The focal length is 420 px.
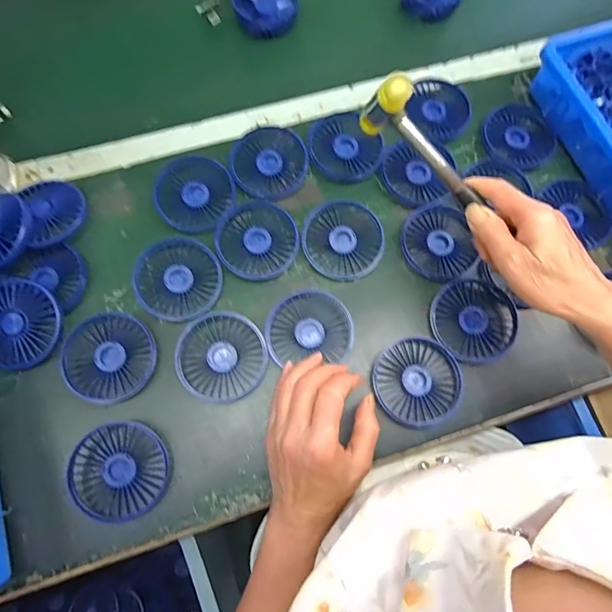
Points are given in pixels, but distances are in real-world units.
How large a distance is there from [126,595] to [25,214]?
63.9 cm

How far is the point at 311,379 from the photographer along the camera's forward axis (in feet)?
1.17

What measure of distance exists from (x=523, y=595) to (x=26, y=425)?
1.409ft

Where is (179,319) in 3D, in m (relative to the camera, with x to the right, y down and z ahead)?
(-0.131, 0.013, 0.430)

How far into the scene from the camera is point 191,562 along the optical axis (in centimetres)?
62.1

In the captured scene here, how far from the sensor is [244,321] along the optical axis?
0.42 meters

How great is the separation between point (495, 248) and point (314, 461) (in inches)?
8.95

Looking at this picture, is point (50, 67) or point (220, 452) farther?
point (50, 67)

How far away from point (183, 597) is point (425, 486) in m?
0.65

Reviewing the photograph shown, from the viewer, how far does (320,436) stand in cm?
33.1

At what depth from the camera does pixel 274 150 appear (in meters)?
0.48

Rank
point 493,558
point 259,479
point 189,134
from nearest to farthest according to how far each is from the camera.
point 493,558 < point 259,479 < point 189,134

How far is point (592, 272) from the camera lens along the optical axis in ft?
1.06

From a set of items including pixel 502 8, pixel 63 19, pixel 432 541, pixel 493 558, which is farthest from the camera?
pixel 502 8

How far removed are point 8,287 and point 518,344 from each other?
0.53m

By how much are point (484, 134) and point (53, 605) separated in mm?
970

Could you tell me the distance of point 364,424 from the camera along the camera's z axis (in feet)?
1.20

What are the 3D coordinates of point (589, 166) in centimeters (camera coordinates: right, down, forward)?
(32.8, -16.1, 48.2)

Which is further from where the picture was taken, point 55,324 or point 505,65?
point 505,65

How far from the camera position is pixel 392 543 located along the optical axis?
0.27 metres

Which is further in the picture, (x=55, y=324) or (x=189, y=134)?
(x=189, y=134)

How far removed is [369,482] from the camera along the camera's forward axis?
417 millimetres

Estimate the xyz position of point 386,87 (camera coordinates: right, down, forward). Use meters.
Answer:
(0.063, -0.172, 0.328)
